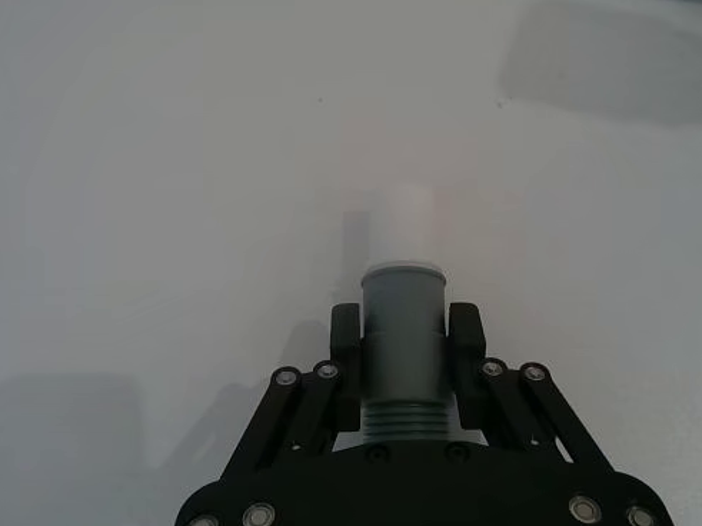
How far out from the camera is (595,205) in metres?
0.208

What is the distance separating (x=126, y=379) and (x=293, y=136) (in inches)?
4.25

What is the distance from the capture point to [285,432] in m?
0.143

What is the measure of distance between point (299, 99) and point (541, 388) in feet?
0.488

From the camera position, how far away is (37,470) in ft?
0.592

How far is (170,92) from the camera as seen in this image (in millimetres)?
234

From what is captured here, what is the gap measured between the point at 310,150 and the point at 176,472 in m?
0.124

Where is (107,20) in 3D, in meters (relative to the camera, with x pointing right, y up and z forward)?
(-0.106, 0.106, 0.250)

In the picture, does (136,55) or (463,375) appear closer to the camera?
(463,375)

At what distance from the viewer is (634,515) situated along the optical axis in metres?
0.101

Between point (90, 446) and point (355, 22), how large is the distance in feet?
0.638

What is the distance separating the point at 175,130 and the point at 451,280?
12.4cm

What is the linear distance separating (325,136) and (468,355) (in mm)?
109

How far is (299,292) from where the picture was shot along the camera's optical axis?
0.657 ft

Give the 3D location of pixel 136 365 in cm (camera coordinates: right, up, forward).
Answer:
(-7.1, -3.4, 19.2)

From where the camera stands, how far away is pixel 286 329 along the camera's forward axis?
195 millimetres

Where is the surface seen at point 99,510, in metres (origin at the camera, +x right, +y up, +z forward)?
(-0.077, -0.076, 0.176)

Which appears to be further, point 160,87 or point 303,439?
point 160,87

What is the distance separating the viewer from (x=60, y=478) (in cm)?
18.0

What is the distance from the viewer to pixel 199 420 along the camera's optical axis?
0.185 metres
